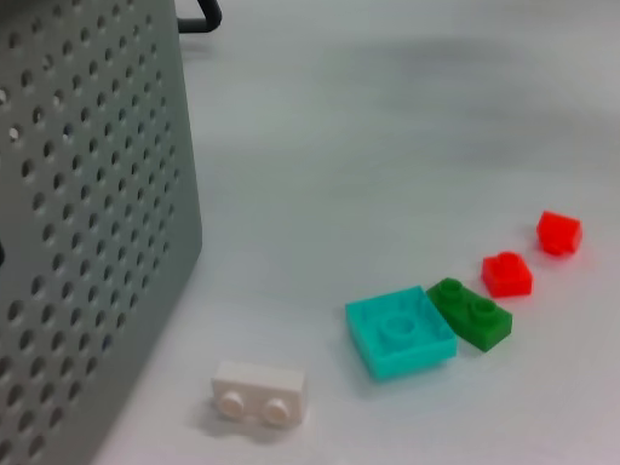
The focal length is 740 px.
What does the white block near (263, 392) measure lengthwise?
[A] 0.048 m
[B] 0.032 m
[B]

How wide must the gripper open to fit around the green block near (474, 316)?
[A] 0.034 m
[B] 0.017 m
[B]

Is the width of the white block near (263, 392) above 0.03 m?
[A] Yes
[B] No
[B]

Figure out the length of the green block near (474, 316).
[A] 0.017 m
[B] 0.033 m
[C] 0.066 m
[B]

